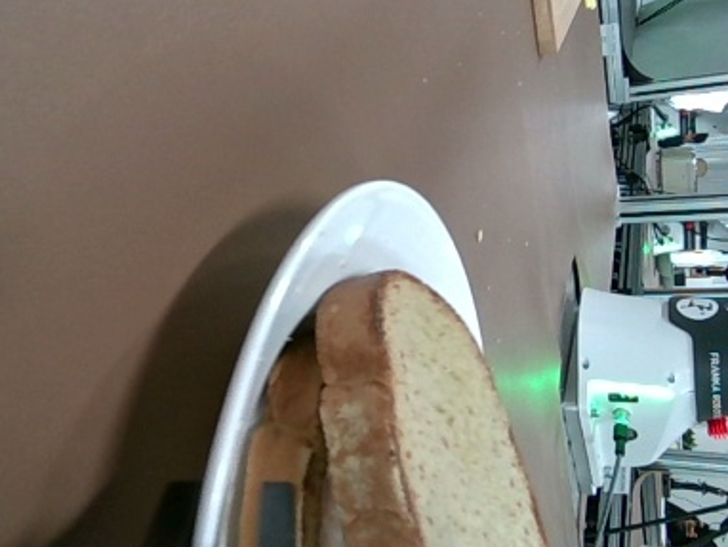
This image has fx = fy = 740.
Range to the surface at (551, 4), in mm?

About 681 mm from the camera.

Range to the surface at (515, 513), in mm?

About 229 mm from the camera.

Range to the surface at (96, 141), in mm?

About 150 mm from the camera.

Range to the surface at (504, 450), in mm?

About 240 mm from the camera.

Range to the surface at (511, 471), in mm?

About 241 mm from the camera.

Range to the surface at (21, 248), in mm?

About 131 mm from the camera.

